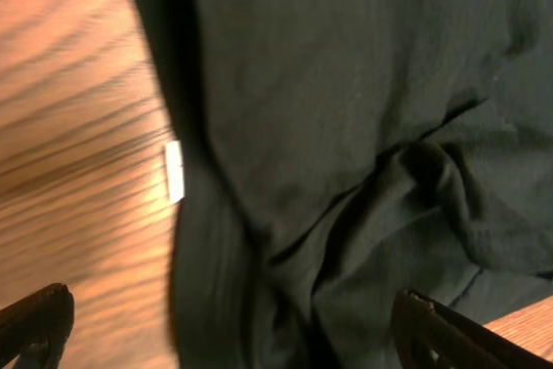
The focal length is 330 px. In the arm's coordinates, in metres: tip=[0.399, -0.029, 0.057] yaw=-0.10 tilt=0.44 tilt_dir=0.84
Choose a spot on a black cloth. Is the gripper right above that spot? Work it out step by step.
Black cloth: pixel (366, 109)
Going straight down, the gripper lands at: (195, 241)
Gap right in the image ~ 0.090 m
Gap up in the image ~ 0.065 m
Image right, in the arm's axes = (cos(yaw), sin(yaw)) = (cos(-0.10), sin(-0.10)) = (0.995, -0.100)
Image up, in the arm's axes = (-sin(yaw), cos(yaw)) = (0.100, 0.995)
Move = gap right * image right + gap up * image up = 0.090 * (0.995, -0.100) + 0.065 * (0.100, 0.995) = (0.096, 0.056) m
Goal = tip + move = (0.399, -0.029) + (0.096, 0.056) = (0.495, 0.027) m
Distance to move = sqrt(0.096**2 + 0.056**2) = 0.111 m
Lined up (within 0.02 m)? 0.111 >= 0.02, so no
